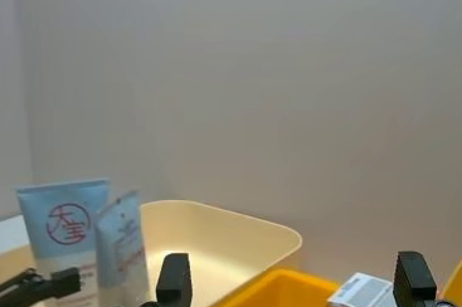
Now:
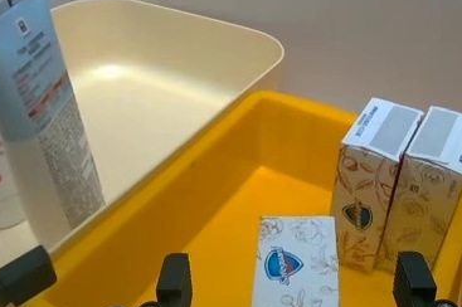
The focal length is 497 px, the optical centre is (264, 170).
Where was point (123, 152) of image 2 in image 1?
out of view
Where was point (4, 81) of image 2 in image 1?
[107, 247]
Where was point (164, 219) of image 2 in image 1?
out of view
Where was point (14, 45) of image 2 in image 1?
[117, 226]
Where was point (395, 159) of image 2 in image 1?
out of view
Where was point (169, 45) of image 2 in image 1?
[217, 236]
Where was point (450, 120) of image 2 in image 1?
hidden
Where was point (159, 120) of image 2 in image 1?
[204, 293]
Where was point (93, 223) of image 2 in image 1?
out of view
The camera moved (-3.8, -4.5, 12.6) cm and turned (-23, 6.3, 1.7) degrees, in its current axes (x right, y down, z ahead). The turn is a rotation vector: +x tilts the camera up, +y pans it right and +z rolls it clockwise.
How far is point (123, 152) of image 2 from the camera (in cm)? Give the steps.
Match in image 1: out of view, so can't triangulate
Depth by eye ≈ 44.0 cm
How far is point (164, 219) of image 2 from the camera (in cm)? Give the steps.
Match in image 1: out of view, so can't triangulate
Depth by eye ≈ 30.9 cm
